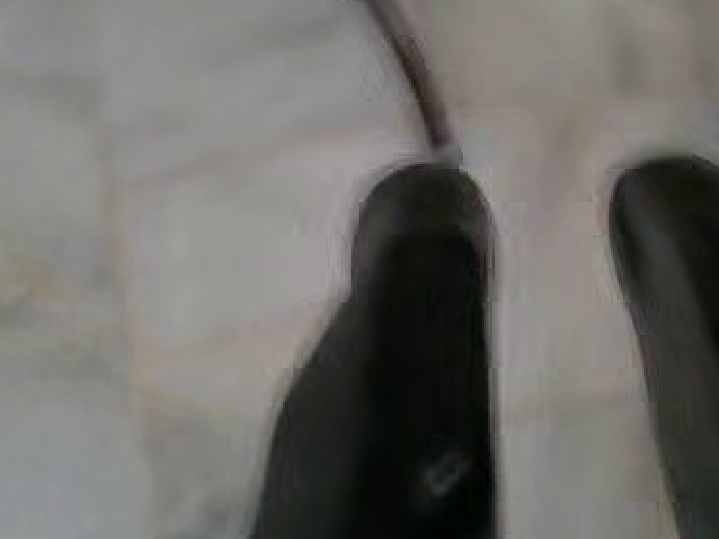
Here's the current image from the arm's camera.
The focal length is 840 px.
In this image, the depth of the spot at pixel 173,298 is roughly 704 millimetres.
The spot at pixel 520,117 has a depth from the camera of 787 millimetres.
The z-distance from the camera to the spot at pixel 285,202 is 736 millimetres.
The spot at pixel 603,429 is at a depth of 735 millimetres.
